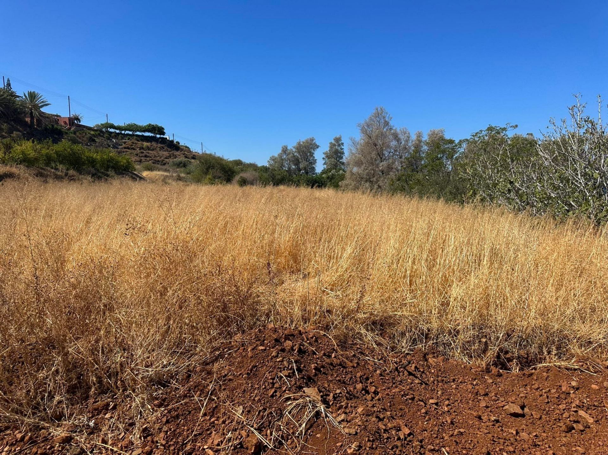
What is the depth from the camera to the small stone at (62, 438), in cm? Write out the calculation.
Edge pixels: (53, 441), (72, 436)
Actual size across the line of sight ≈ 9.8 cm
Size in the image = √((72 − 53)² + (441 − 436)²) = 20 px
Focal length ≈ 290 px
Depth = focal length × actual size / size in the image = 290 × 9.8 / 20 = 142.1 cm
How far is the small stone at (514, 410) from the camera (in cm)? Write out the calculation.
Edge pixels: (503, 407), (524, 415)
Actual size across the line of sight ≈ 13.1 cm
Size in the image = √((524 − 503)² + (415 − 407)²) = 22 px
Depth = focal length × actual size / size in the image = 290 × 13.1 / 22 = 172.7 cm
